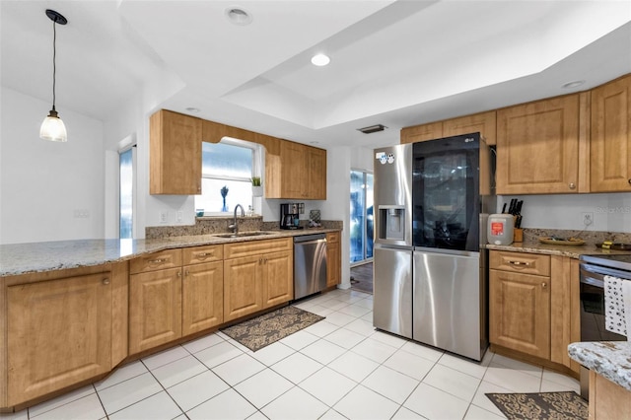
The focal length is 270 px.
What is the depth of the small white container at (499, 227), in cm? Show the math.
Opposite edges: (500, 213), (500, 245)
Actual span ≈ 28.8 cm
Span in pixels = 245 − 213 = 32 px
Distance = focal length × actual span ÷ span in pixels = 270 × 28.8 ÷ 32 = 243.0 cm
